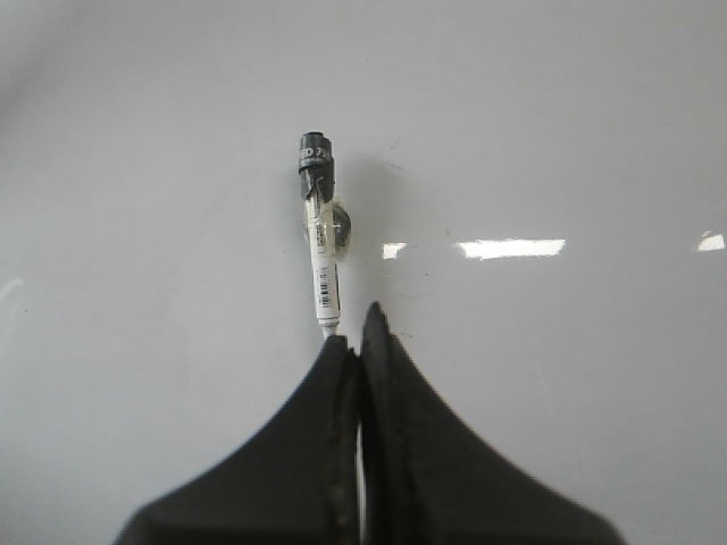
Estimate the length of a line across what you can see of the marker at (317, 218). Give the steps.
Real size: about 12.3 cm
Edges: (314, 132), (323, 336)
Size in the image = sqrt((323 - 314)^2 + (336 - 132)^2) = 204 px
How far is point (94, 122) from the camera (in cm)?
35.8
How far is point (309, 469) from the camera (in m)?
0.068
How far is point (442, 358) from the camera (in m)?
0.353
